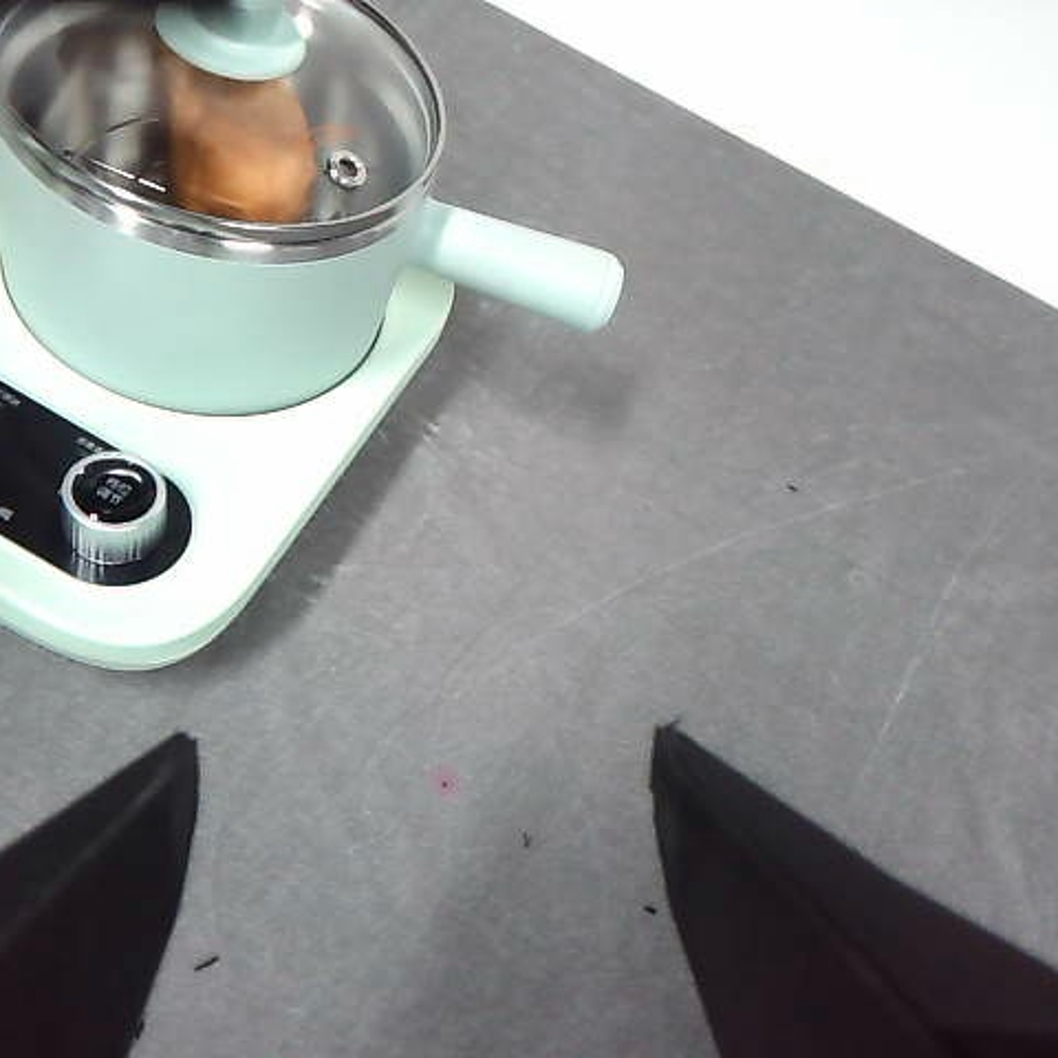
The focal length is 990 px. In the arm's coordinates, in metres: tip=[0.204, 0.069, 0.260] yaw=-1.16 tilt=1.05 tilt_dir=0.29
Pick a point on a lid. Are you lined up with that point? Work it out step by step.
Lid: at (338, 100)
Where the gripper would land if lowered vertically: below the image
Offset right in the image: about -0.016 m
Offset up in the image: about 0.306 m
Image right, in the arm's axes = (cos(yaw), sin(yaw)) = (cos(-1.16), sin(-1.16)) = (0.399, -0.917)
Image up, in the arm's axes = (-sin(yaw), cos(yaw)) = (0.917, 0.399)
Move = offset right * image right + offset up * image up = -0.016 * (0.399, -0.917) + 0.306 * (0.917, 0.399) = (0.274, 0.137) m
Target = tip + move = (0.204, 0.069) + (0.274, 0.137) = (0.478, 0.206) m
Distance to move = sqrt(0.274^2 + 0.137^2) = 0.306 m
Lined up (within 0.02 m)? 0.306 >= 0.02, so no
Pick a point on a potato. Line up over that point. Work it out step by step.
Potato: at (236, 139)
Where the gripper would land if lowered vertically: below the image
Offset right in the image: about -0.049 m
Offset up in the image: about 0.266 m
Image right, in the arm's axes = (cos(yaw), sin(yaw)) = (cos(-1.16), sin(-1.16)) = (0.399, -0.917)
Image up, in the arm's axes = (-sin(yaw), cos(yaw)) = (0.917, 0.399)
Move = offset right * image right + offset up * image up = -0.049 * (0.399, -0.917) + 0.266 * (0.917, 0.399) = (0.224, 0.151) m
Target = tip + move = (0.204, 0.069) + (0.224, 0.151) = (0.428, 0.220) m
Distance to move = sqrt(0.224^2 + 0.151^2) = 0.270 m
Lined up before the move (within 0.02 m)? 0.270 >= 0.02, so no
